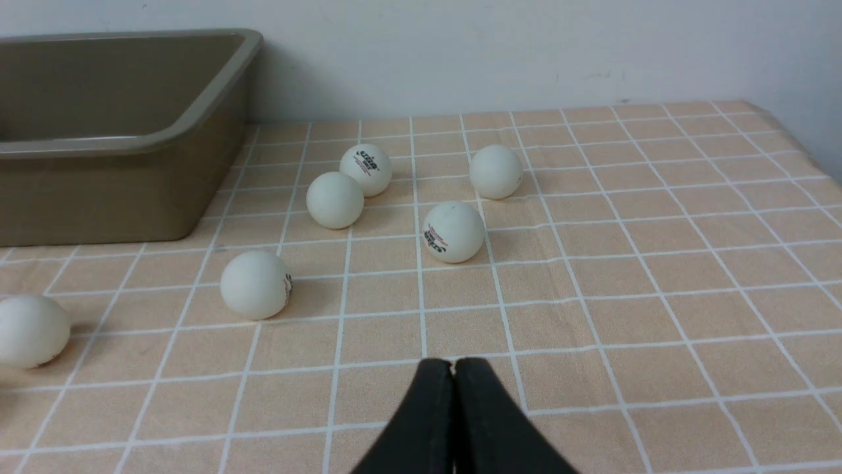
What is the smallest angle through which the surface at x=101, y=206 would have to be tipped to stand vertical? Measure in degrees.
17 degrees.

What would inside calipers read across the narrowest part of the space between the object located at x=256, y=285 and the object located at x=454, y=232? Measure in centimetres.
8.4 cm.

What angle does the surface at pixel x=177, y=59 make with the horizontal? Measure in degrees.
85 degrees.

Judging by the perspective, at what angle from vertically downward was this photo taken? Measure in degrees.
55 degrees.

